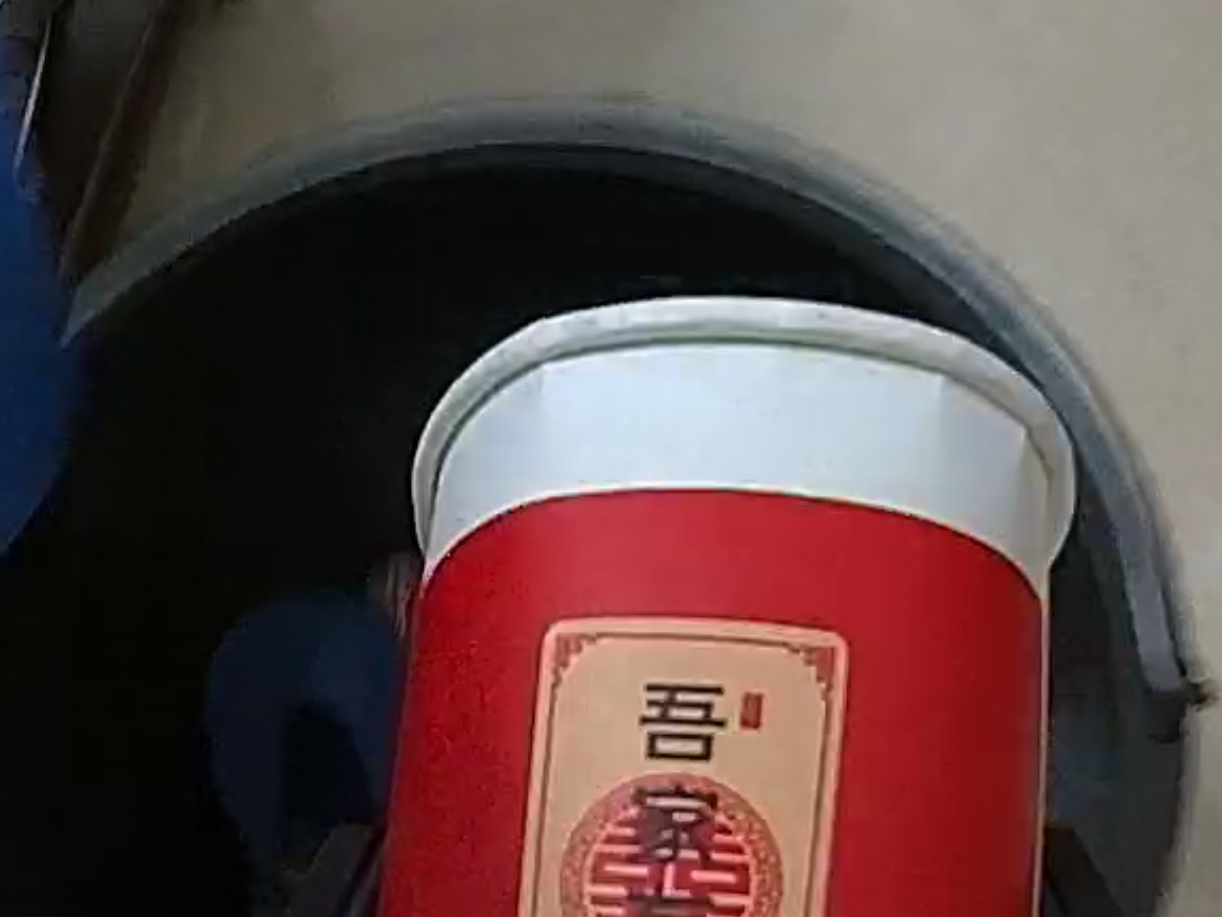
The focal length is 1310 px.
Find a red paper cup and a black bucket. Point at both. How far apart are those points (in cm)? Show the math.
Red paper cup: at (722, 735), depth ≈ 9.0 cm
Black bucket: at (274, 351), depth ≈ 29.3 cm
Offset in the image plane ≈ 11.4 cm
Depth offset = 29.3 − 9.0 = 20.3 cm
Distance = √(offset in the image plane² + depth offset²) = √(11.4² + 20.3²) = 23.3 cm
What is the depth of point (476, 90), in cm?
60.7
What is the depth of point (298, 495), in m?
0.333
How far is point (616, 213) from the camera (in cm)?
28.8
